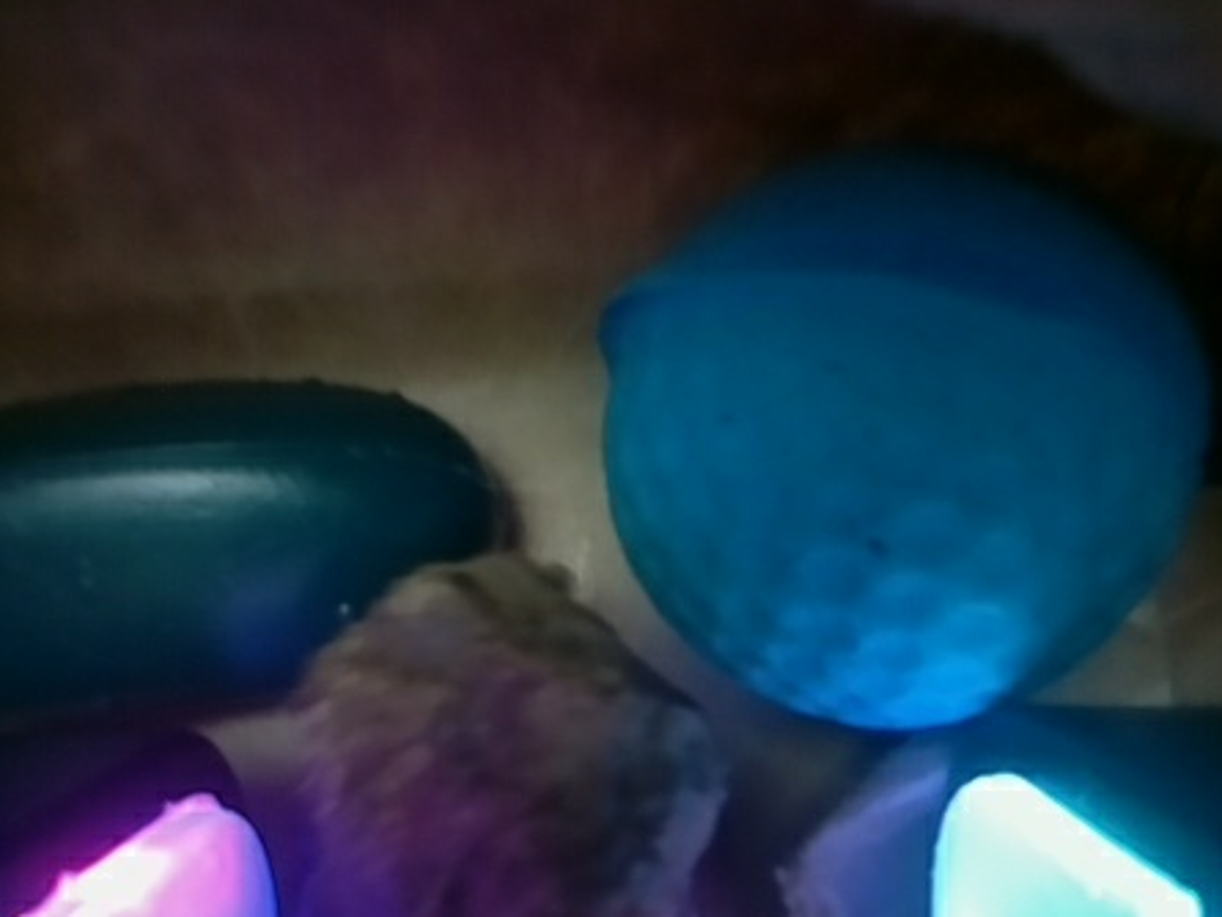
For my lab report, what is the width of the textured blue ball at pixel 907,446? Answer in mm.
I'd put it at 36 millimetres.
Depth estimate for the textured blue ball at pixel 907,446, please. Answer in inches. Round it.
It's roughly 2 inches from the lens.
